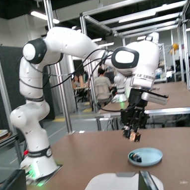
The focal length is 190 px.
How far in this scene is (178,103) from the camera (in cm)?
226.3

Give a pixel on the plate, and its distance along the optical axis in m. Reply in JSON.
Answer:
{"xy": [145, 157], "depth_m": 1.041}

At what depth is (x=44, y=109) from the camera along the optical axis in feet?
3.272

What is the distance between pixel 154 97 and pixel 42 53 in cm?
47.6

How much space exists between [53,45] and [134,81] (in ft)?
1.204

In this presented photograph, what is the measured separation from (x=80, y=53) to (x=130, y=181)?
1.725 ft

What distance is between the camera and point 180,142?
1.183 meters

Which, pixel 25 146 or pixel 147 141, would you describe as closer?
pixel 25 146

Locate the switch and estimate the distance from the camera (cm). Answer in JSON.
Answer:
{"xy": [132, 135], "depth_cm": 76.0}

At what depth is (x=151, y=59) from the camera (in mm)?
720

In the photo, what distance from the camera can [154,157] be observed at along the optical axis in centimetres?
102.3

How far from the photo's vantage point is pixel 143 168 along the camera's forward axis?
0.945 m

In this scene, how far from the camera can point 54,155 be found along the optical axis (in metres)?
1.286

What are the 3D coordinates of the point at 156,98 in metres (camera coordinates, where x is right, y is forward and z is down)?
(0.227, 0.710, 0.012)

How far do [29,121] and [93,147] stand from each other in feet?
1.866

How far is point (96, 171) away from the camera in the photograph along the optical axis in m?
0.985

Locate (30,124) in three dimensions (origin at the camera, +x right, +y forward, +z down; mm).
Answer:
(-312, 928, 146)

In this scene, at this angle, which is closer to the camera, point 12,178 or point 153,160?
point 12,178

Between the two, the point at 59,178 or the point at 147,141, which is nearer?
the point at 59,178
